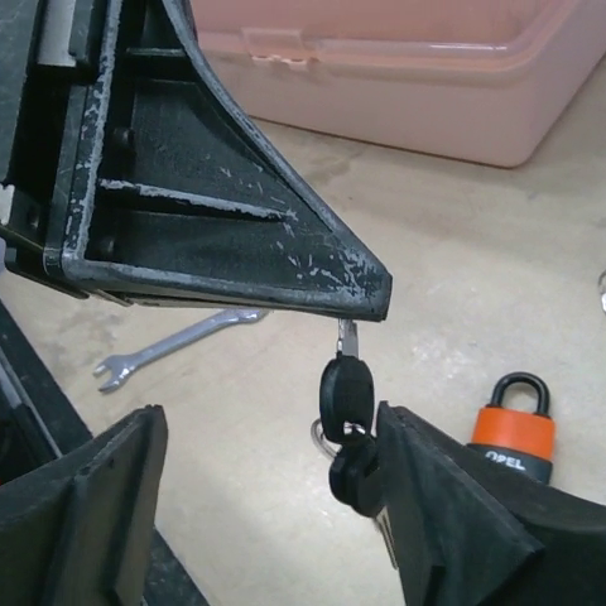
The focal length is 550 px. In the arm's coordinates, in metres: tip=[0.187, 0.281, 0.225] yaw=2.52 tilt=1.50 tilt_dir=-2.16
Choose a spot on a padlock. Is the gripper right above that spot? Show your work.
Padlock: at (515, 431)
Where the gripper would land: (428, 580)
Gap right in the image ≈ 0.065 m
Gap up in the image ≈ 0.065 m
Image right, in the arm's axes = (cos(yaw), sin(yaw)) = (cos(2.52), sin(2.52)) = (-0.813, 0.582)
Image up, in the arm's axes = (-sin(yaw), cos(yaw)) = (-0.582, -0.813)
Move = gap right × image right + gap up × image up = 0.065 × (-0.813, 0.582) + 0.065 × (-0.582, -0.813) = (-0.091, -0.015) m
Target = tip + move = (0.187, 0.281) + (-0.091, -0.015) = (0.096, 0.266) m
Distance to move = √((-0.091)² + (-0.015)²) = 0.092 m
Lined up (within 0.02 m)? 0.092 ≥ 0.02, so no
